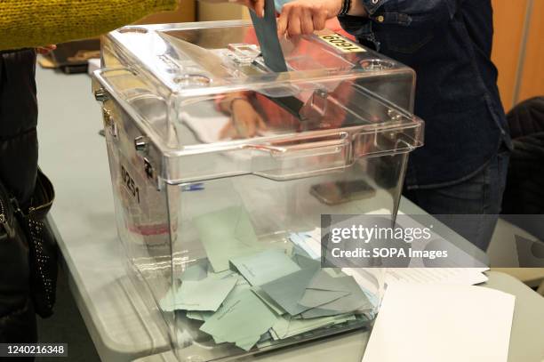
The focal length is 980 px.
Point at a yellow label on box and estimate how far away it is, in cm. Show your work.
Pixel: (341, 44)
Endpoints: (319, 36), (365, 51)
Apparent span = sqrt((365 - 319)^2 + (51 - 36)^2) = 48 px
Physical span ≈ 8.1 cm
Depth = focal length * physical span / apparent span = 980 * 8.1 / 48 = 165.4 cm
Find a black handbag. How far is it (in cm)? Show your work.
Pixel: (40, 245)
Endpoints: (38, 169), (45, 317)
Apparent span = sqrt((45 - 38)^2 + (317 - 169)^2) = 148 px
Physical span ≈ 25.0 cm
Depth = focal length * physical span / apparent span = 980 * 25.0 / 148 = 165.5 cm
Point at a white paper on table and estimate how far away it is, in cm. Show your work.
Pixel: (436, 276)
Endpoints: (386, 276), (486, 277)
Apparent span = sqrt((486 - 386)^2 + (277 - 276)^2) = 100 px
Physical span ≈ 17.0 cm
Depth = focal length * physical span / apparent span = 980 * 17.0 / 100 = 166.6 cm
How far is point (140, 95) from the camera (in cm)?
148.0
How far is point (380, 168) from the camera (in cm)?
163.8
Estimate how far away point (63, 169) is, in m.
2.036
